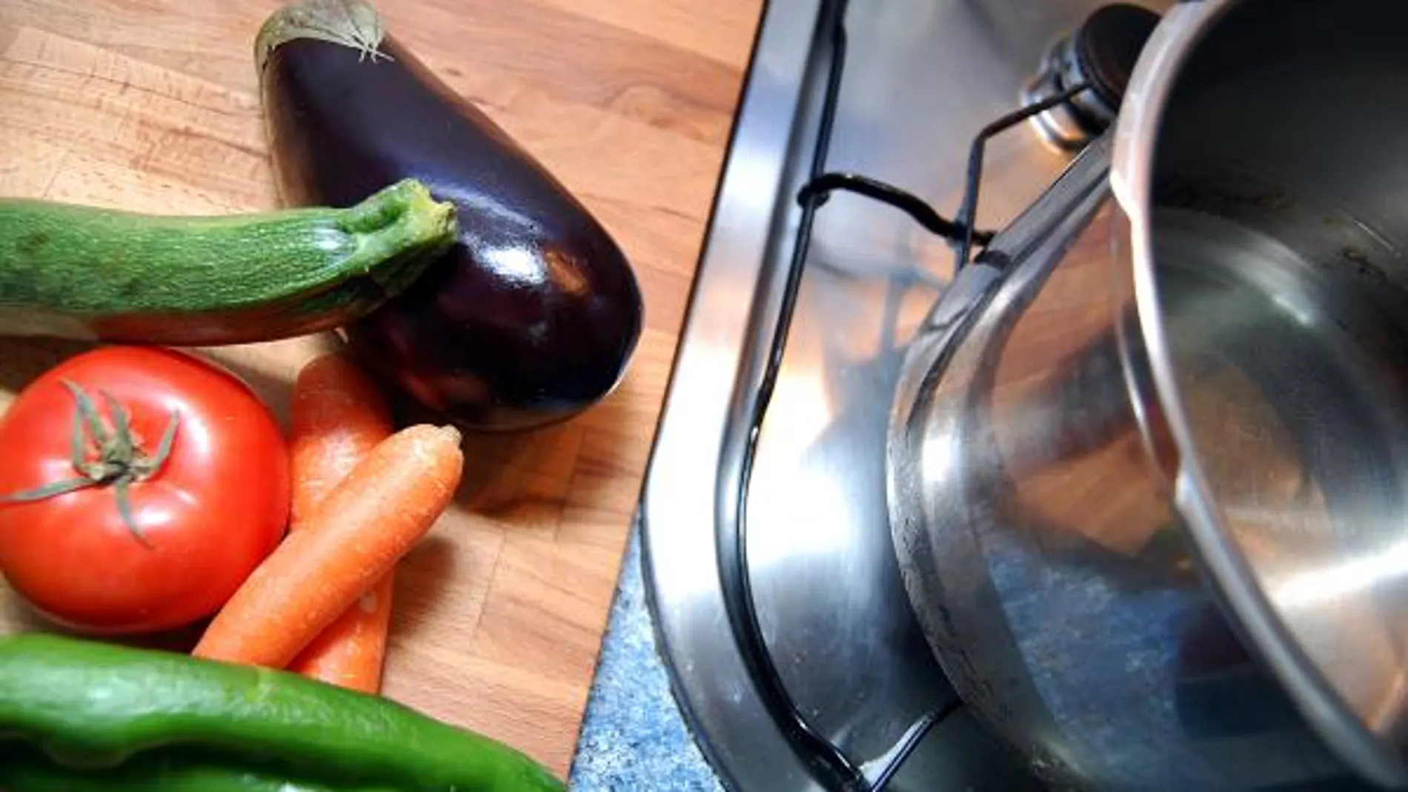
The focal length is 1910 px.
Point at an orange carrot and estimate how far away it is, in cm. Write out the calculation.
Pixel: (320, 469)
Opposite edges: (331, 356), (351, 688)
Size in pixels = √((351 − 331)² + (688 − 356)²) = 333 px
Real size ≈ 11.7 cm
Distance = focal length × real size / size in pixels = 1910 × 11.7 / 333 = 67.1 cm
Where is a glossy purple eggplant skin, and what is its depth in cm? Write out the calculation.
Pixel: (503, 262)
Opposite edges: (295, 40), (593, 402)
Size in pixels = √((593 − 295)² + (402 − 40)²) = 469 px
Real size ≈ 16.4 cm
Distance = focal length × real size / size in pixels = 1910 × 16.4 / 469 = 66.8 cm
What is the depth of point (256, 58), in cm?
69.9
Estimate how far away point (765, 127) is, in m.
0.762
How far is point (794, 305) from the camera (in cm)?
74.9
